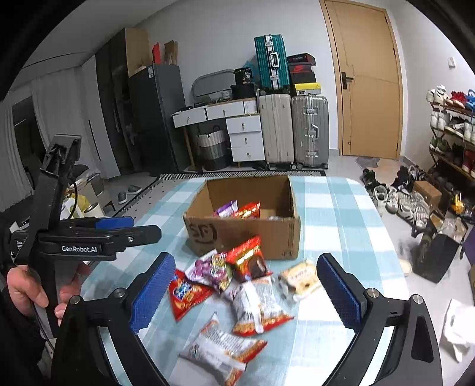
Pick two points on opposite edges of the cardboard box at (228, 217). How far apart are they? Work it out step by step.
Physical span: about 21.4 cm
Endpoints: (183, 218), (299, 217)
Span in pixels = sqrt((299 - 183)^2 + (218 - 217)^2) = 116 px
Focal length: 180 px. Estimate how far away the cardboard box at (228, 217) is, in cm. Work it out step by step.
Distance from the camera = focal length * physical span / span in pixels = 180 * 21.4 / 116 = 33.2 cm
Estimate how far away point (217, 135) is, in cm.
209.1
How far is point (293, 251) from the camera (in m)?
0.34
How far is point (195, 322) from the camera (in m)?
0.26
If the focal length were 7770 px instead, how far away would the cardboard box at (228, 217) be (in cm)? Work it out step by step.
Distance from the camera = focal length * physical span / span in pixels = 7770 * 21.4 / 116 = 1433.4 cm
